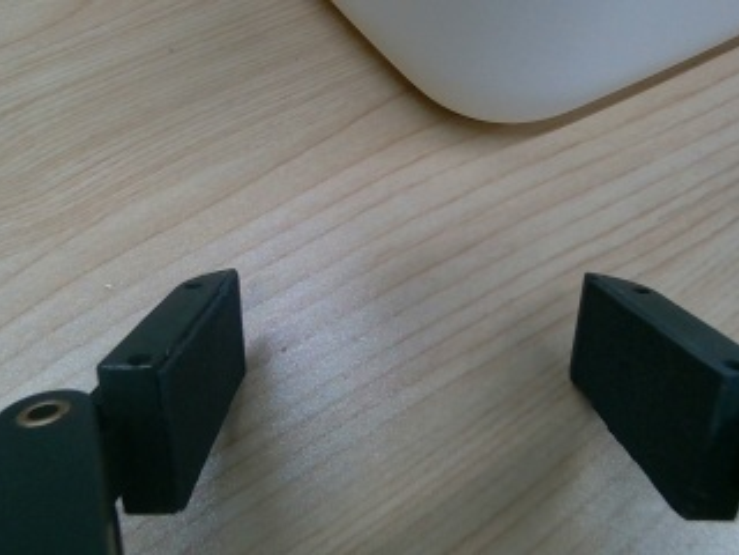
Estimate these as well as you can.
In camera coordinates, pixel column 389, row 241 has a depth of 12.2 centimetres.
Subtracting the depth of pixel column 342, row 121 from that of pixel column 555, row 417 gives -3.8 centimetres.
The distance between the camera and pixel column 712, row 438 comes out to 6.4 centimetres.
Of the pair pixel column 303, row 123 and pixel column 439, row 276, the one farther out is pixel column 303, row 123.
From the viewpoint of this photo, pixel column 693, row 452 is 6.7 centimetres away.
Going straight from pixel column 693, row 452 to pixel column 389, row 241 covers 7.5 centimetres.
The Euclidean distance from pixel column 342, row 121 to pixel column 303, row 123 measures 1.1 centimetres.
